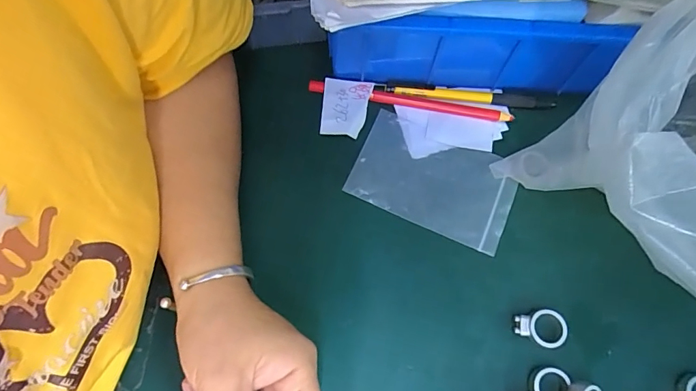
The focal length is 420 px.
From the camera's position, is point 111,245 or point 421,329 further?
point 421,329

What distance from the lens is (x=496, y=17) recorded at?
291 mm

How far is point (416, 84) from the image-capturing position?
0.36m

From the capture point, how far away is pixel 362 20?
275 millimetres

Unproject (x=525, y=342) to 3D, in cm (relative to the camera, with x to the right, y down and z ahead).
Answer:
(12.6, 10.4, 29.9)

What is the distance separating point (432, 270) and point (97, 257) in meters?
0.22

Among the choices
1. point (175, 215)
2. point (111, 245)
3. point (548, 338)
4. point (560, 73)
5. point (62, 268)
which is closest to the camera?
point (62, 268)

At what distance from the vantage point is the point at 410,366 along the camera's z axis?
0.29 m

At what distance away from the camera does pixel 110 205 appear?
0.711ft

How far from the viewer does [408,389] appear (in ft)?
0.94

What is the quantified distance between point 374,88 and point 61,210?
24.9 cm

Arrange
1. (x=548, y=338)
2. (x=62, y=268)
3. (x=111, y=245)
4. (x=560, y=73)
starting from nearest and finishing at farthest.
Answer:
(x=62, y=268)
(x=111, y=245)
(x=548, y=338)
(x=560, y=73)

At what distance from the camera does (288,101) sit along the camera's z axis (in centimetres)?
35.9

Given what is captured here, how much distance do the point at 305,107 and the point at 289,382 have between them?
0.22 m

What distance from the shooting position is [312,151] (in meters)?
0.34

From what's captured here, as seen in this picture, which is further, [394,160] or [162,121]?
[394,160]

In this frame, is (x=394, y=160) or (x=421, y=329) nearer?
(x=421, y=329)

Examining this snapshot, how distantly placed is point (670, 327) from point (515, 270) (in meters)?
0.11

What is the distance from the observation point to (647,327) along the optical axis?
0.30 meters

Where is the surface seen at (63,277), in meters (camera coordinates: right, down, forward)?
(-0.136, 0.039, 0.202)

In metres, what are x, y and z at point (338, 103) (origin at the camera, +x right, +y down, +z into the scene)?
(-0.008, -0.077, 0.354)

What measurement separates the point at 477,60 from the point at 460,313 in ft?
0.68

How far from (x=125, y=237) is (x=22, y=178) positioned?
6.7 cm
